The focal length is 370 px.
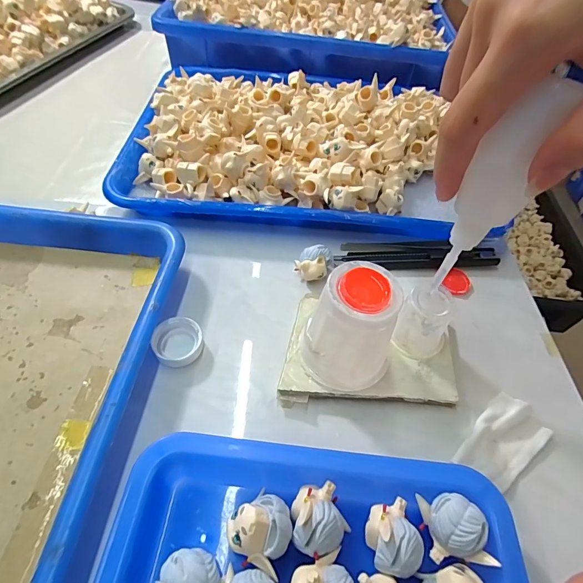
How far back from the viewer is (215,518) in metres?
0.18

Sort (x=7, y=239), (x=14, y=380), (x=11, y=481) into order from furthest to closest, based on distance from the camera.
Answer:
(x=7, y=239), (x=14, y=380), (x=11, y=481)

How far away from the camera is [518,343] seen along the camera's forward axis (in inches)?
10.37

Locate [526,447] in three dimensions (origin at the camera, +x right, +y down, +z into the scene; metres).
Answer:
(0.134, 0.089, 0.214)

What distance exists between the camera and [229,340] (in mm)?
247

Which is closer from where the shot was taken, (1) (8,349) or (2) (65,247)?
(1) (8,349)

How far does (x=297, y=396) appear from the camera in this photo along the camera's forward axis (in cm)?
21.7

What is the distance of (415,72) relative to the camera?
0.45 m

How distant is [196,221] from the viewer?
0.31 m

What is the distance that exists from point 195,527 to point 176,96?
0.36 m

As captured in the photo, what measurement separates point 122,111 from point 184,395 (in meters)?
0.35

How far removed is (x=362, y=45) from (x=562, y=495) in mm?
457

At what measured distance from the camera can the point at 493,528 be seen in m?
0.17

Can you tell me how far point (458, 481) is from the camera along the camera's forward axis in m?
0.18

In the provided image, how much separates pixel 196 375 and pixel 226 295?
6.5 cm

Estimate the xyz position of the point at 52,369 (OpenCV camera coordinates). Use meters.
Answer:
(-0.141, 0.046, 0.221)

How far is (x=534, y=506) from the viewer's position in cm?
19.5

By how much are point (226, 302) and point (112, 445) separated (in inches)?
4.57

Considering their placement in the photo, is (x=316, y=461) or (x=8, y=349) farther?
(x=8, y=349)

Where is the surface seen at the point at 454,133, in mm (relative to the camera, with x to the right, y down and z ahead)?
(68, -66, 157)

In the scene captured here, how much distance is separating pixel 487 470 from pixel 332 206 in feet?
0.66

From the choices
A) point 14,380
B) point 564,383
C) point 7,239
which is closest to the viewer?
point 14,380
